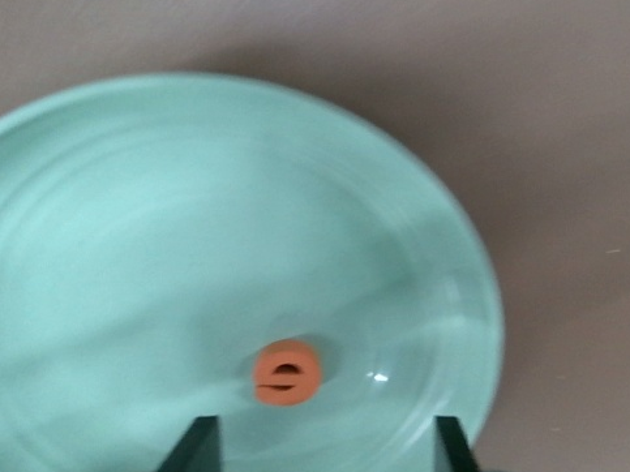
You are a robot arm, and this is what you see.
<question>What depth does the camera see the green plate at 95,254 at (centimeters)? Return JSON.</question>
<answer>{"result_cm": 17.4}</answer>
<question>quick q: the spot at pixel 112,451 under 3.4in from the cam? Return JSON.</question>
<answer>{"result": false}</answer>
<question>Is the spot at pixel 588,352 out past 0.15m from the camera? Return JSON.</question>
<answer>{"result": true}</answer>
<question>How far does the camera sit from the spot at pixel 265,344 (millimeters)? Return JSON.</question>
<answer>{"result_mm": 190}</answer>
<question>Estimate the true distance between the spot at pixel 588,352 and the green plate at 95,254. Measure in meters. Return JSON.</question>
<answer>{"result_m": 0.200}</answer>
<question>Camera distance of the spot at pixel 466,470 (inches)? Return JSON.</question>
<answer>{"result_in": 4.7}</answer>
